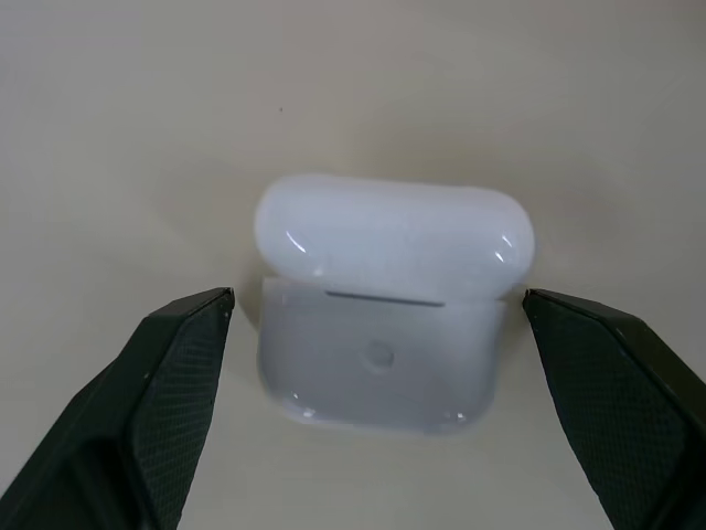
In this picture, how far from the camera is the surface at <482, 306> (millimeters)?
The depth is 85 mm.
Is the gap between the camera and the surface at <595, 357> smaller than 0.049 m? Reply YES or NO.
NO.
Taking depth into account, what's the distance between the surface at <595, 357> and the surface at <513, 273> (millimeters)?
About 20 mm, straight-line.
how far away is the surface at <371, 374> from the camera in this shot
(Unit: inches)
Depth: 3.4 in.
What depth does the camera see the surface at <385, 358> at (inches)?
I'd estimate 3.3 in.
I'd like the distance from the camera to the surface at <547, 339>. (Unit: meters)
That's 0.089 m.
